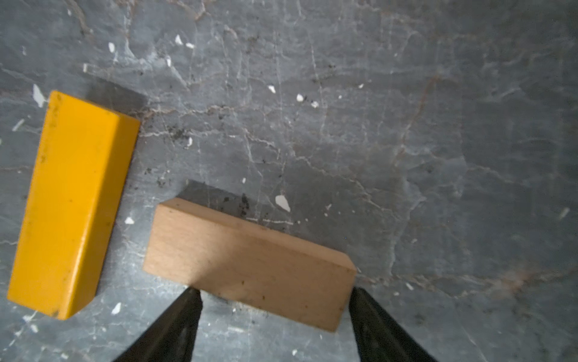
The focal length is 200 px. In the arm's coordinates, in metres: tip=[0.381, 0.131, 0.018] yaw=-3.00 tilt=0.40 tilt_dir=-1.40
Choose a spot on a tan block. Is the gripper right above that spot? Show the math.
Tan block: pixel (247, 267)
Spot straight below the gripper: (279, 296)
Offset right in the picture ~ -0.014 m
Offset up in the picture ~ 0.016 m
Picture right, in the arm's axes = (cos(yaw), sin(yaw)) = (cos(-3.00), sin(-3.00)) = (-0.990, -0.141)
Picture up, in the arm's axes = (-sin(yaw), cos(yaw)) = (0.141, -0.990)
Move = offset right * picture right + offset up * picture up = -0.014 * (-0.990, -0.141) + 0.016 * (0.141, -0.990) = (0.016, -0.014) m
Goal = tip + move = (0.381, 0.131) + (0.016, -0.014) = (0.397, 0.117) m
Distance to move = sqrt(0.016**2 + (-0.014)**2) = 0.021 m
Lined up (within 0.02 m)? 0.021 >= 0.02, so no
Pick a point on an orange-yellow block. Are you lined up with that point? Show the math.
Orange-yellow block: pixel (72, 204)
Spot straight below the gripper: (279, 296)
Offset right in the picture ~ -0.089 m
Offset up in the picture ~ 0.041 m
Picture right, in the arm's axes = (cos(yaw), sin(yaw)) = (cos(-3.00), sin(-3.00)) = (-0.990, -0.141)
Picture up, in the arm's axes = (-sin(yaw), cos(yaw)) = (0.141, -0.990)
Move = offset right * picture right + offset up * picture up = -0.089 * (-0.990, -0.141) + 0.041 * (0.141, -0.990) = (0.094, -0.028) m
Goal = tip + move = (0.381, 0.131) + (0.094, -0.028) = (0.475, 0.103) m
Distance to move = sqrt(0.094**2 + (-0.028)**2) = 0.098 m
Lined up (within 0.02 m)? 0.098 >= 0.02, so no
